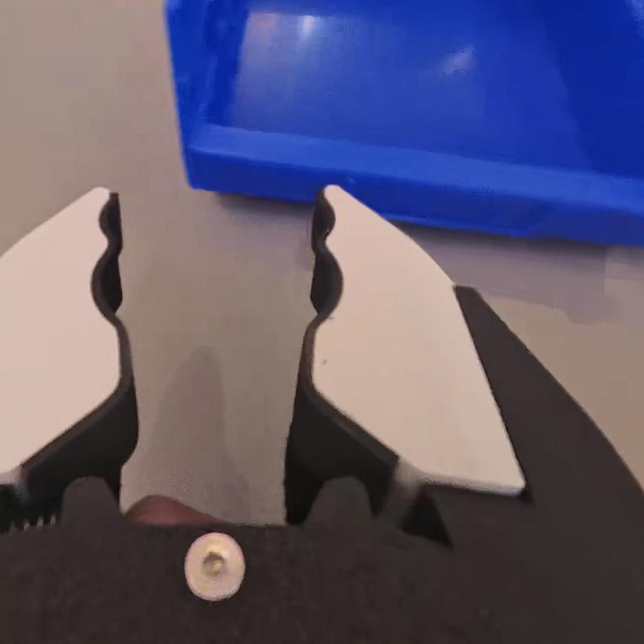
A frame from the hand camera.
Prompt: Which is further off, the spot at pixel (85, 23) or the spot at pixel (18, 428)?
Response: the spot at pixel (85, 23)

Prompt: If I drew a straight line from the spot at pixel (18, 428) to the spot at pixel (497, 108), how long would it be?
Response: approximately 0.282 meters

Prompt: How far away from the viewer does the spot at pixel (70, 33) sit?
Response: approximately 0.235 meters

Prompt: I'm trying to tell which is farther from the camera, the spot at pixel (496, 395) or the spot at pixel (272, 166).
Response: the spot at pixel (272, 166)

Prompt: Tell me: the spot at pixel (497, 108) or the spot at pixel (507, 438), which is nearer the camera?
Response: the spot at pixel (507, 438)

Prompt: What's the 3D distance the spot at pixel (496, 395) to the spot at pixel (272, 166)?
Response: approximately 0.123 meters

